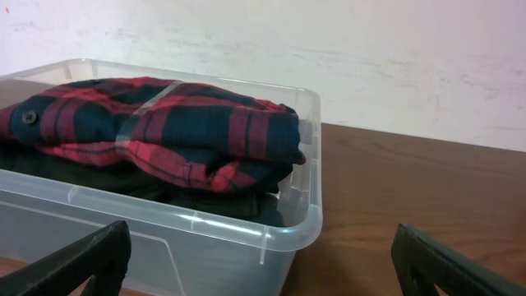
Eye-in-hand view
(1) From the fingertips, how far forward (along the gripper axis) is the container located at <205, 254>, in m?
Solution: 0.071
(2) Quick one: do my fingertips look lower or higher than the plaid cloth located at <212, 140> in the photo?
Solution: lower
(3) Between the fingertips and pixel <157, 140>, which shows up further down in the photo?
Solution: the fingertips
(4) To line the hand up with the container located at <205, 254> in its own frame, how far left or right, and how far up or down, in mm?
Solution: left 40; down 80
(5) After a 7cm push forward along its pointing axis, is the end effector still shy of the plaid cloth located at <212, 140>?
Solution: yes
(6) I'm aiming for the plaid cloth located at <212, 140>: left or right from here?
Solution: left
